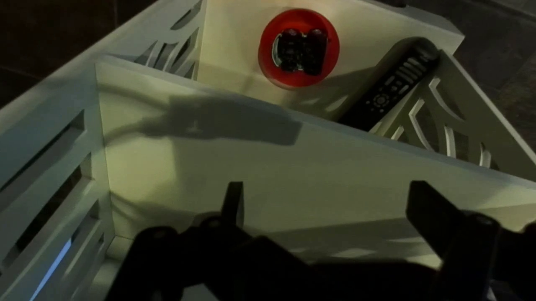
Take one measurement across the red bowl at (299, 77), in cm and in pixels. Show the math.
Physical size ≈ 12.1 cm
Edges: (258, 47), (339, 47)
Size in the image = 339 - 258 = 81 px
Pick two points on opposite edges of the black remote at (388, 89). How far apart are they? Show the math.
Physical size ≈ 5.3 cm
Edges: (378, 79), (400, 100)
Size in the image = √((400 - 378)² + (100 - 79)²) = 30 px
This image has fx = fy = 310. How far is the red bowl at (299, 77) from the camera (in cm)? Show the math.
Depth = focal length · physical size / size in the image = 310 · 12.1 / 81 = 46.3 cm
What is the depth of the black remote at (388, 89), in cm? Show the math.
Depth = focal length · physical size / size in the image = 310 · 5.3 / 30 = 54.8 cm
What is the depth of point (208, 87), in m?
0.220
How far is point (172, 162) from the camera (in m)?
0.263
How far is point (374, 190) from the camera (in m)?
0.257
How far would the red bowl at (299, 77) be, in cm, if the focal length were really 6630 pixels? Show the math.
Depth = focal length · physical size / size in the image = 6630 · 12.1 / 81 = 990.4 cm
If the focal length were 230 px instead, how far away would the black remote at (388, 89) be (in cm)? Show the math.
Depth = focal length · physical size / size in the image = 230 · 5.3 / 30 = 40.6 cm
